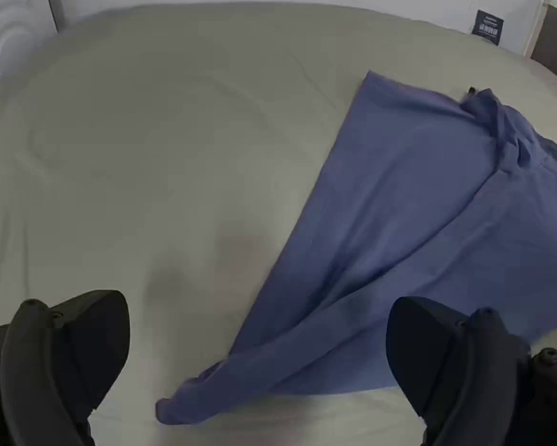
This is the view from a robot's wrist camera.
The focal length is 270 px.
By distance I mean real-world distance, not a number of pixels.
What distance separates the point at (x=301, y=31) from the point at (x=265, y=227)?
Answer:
Somewhere around 51.5 centimetres.
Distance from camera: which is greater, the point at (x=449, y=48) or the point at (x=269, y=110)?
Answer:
That would be the point at (x=449, y=48).
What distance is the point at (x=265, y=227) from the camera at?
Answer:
22.7 centimetres, roughly.
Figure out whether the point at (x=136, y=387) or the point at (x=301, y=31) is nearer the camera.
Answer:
The point at (x=136, y=387), by the look of it.
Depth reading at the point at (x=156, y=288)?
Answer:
Somewhere near 19.3 centimetres.
